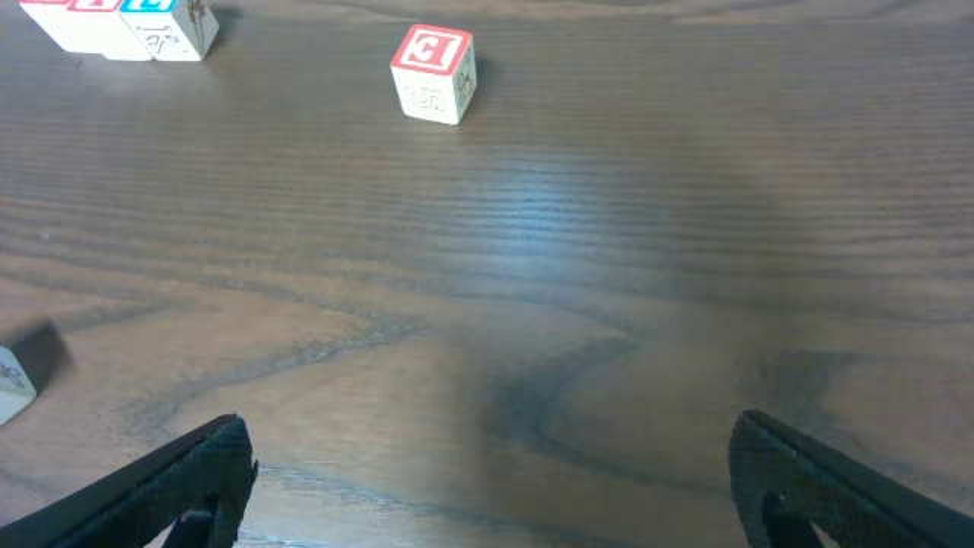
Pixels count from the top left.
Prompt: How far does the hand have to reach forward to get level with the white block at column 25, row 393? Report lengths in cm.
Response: around 8.0cm

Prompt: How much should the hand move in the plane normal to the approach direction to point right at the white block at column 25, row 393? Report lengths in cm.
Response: 17.8cm left; 5.0cm down

